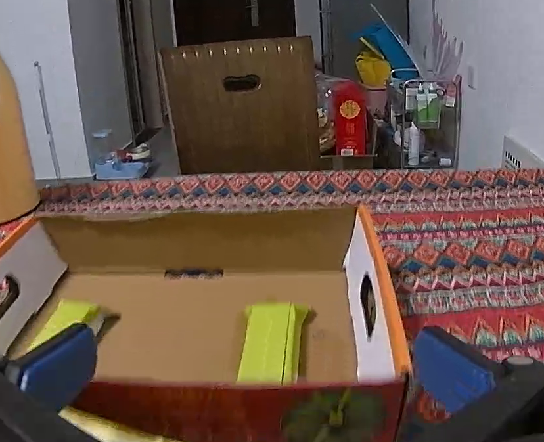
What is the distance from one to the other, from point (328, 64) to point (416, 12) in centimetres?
67.5

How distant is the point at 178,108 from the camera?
1188mm

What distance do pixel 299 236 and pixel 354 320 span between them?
0.336 ft

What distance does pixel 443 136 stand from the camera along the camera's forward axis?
2.05 metres

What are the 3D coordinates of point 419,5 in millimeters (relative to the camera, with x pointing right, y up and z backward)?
(851, 1226, -2517)

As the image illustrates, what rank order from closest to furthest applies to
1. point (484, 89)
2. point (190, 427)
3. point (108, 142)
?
1. point (190, 427)
2. point (484, 89)
3. point (108, 142)

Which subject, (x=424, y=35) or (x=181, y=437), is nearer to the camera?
(x=181, y=437)

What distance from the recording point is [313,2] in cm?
448.1

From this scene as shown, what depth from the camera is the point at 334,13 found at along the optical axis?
285.6 centimetres

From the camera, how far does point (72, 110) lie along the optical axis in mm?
2731

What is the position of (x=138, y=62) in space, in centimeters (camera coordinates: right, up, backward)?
(-108.6, 129.0, -374.1)

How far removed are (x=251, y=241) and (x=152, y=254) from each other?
0.10 m

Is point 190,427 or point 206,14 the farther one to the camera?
point 206,14

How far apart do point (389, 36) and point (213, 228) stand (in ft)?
7.91

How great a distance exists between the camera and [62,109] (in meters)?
2.73

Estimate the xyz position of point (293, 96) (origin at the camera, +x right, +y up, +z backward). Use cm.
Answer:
(5.6, 31.9, -123.3)

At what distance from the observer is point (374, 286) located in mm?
346

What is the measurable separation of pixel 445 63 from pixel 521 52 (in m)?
0.86

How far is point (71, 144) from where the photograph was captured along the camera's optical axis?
9.245 feet

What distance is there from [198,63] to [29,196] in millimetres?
663

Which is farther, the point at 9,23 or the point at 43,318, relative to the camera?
the point at 9,23

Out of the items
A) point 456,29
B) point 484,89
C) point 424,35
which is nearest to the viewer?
point 484,89

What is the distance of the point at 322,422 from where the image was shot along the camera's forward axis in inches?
9.93
